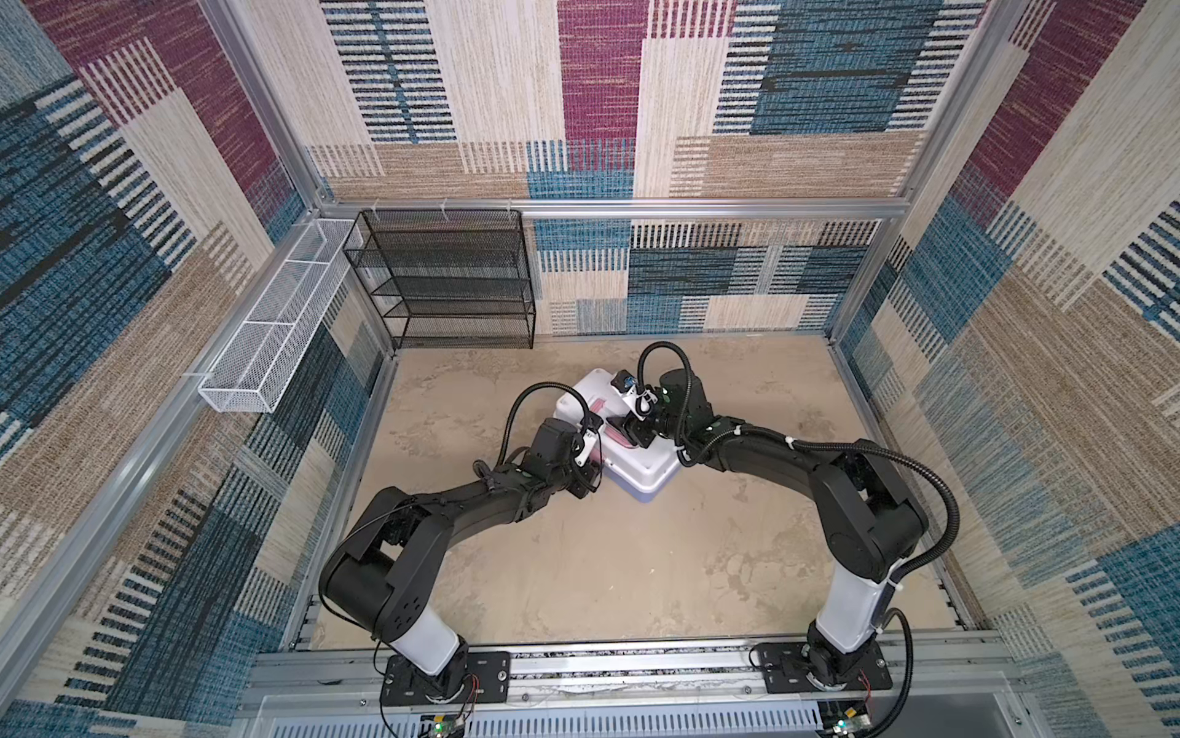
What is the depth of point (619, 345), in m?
1.227
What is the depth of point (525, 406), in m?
0.770
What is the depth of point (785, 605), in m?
0.819
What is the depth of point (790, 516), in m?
0.920
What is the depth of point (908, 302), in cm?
98.9
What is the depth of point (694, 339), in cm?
125.8
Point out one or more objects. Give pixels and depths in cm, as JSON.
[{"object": "aluminium front rail", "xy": [317, 681], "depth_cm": 75.7}, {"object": "black wire shelf rack", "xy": [439, 279], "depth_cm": 112.9}]
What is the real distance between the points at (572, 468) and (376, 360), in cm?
71.5
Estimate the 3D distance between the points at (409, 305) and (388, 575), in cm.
83.8
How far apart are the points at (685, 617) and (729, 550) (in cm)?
15.1
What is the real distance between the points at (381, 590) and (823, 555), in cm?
77.0
